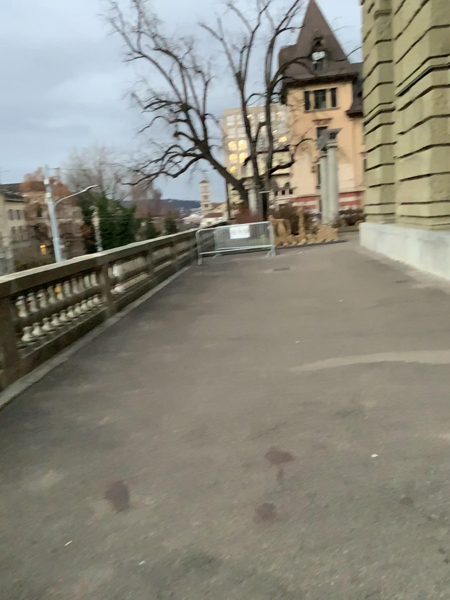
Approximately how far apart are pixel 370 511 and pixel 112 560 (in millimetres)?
1231

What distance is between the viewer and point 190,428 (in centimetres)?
358

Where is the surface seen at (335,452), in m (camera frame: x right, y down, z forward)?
(0.67, 0.95, 2.97)

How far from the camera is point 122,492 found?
284cm

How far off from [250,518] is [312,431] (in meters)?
0.98

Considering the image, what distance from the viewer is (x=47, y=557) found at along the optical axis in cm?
237

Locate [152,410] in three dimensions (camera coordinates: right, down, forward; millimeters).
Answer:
(-585, 953, 4047)

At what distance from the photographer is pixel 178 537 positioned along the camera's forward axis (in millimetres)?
2379

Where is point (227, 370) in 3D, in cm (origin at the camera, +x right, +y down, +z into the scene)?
(3, 74, 478)

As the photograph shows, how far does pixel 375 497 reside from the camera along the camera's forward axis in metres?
2.48

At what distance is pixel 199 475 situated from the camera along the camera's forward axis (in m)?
2.90

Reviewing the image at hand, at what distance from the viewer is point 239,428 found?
3477 mm

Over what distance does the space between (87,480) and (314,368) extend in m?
2.29

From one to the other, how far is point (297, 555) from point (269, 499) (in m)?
0.46

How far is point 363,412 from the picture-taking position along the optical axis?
11.4 ft

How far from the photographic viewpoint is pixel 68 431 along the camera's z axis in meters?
3.84
